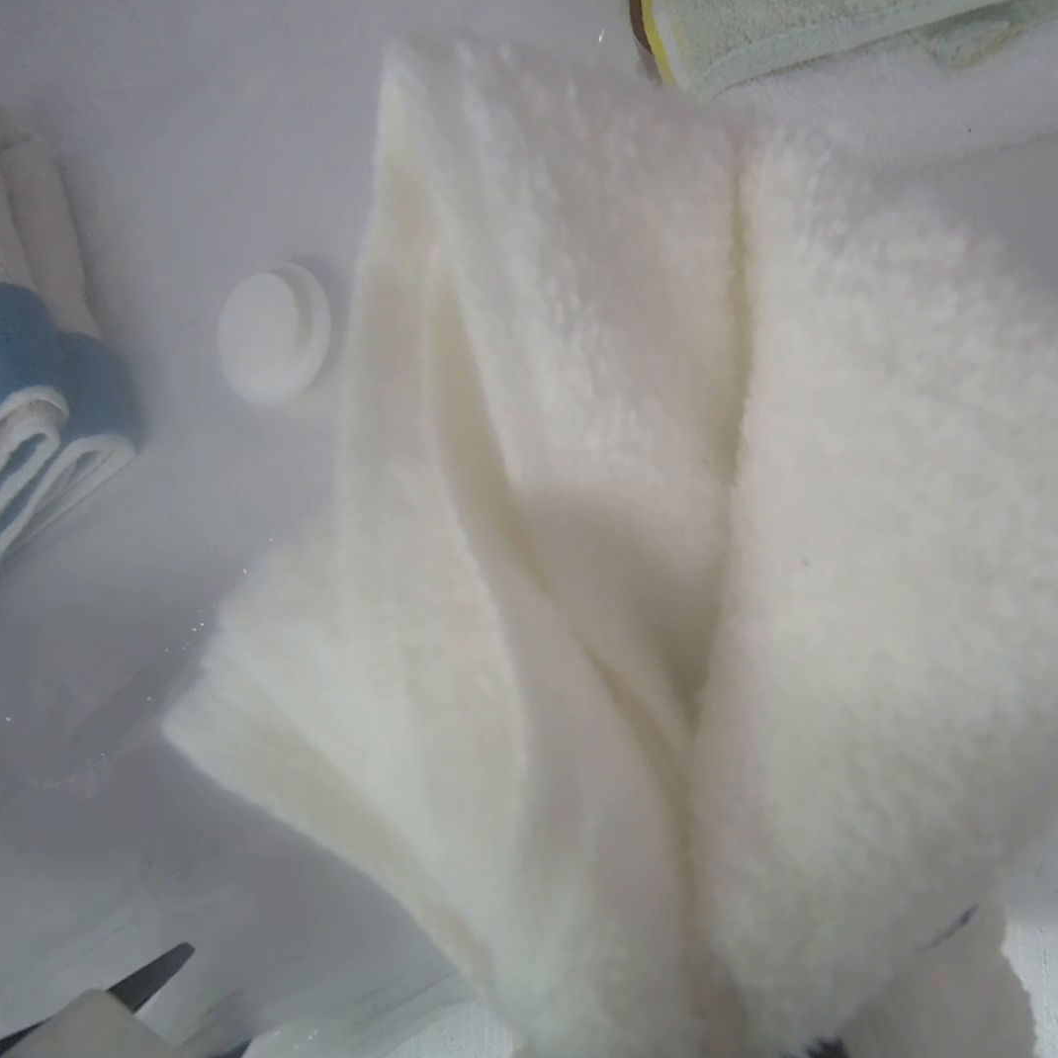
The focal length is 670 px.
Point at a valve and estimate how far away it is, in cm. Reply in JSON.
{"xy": [276, 328], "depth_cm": 26.4}
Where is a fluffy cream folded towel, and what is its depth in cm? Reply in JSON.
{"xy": [693, 488], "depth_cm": 7.7}
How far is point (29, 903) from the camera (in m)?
0.312
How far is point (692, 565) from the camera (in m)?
0.078
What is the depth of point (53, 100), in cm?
32.6
